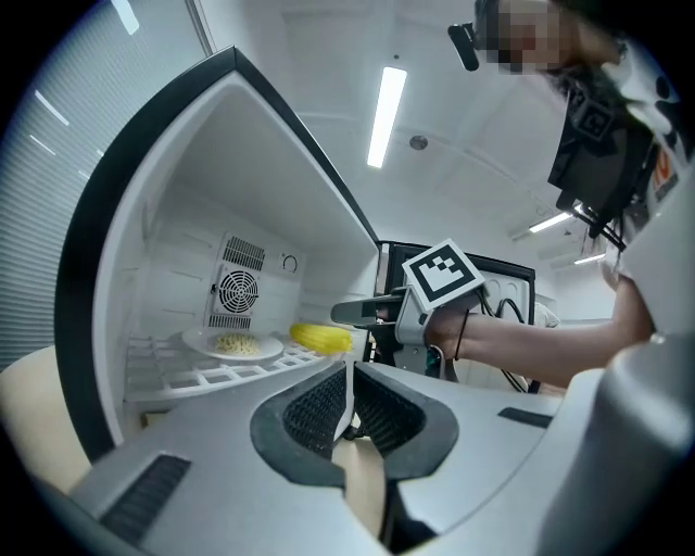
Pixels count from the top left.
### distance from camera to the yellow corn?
28.6 centimeters

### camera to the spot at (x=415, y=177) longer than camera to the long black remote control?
No long black remote control visible

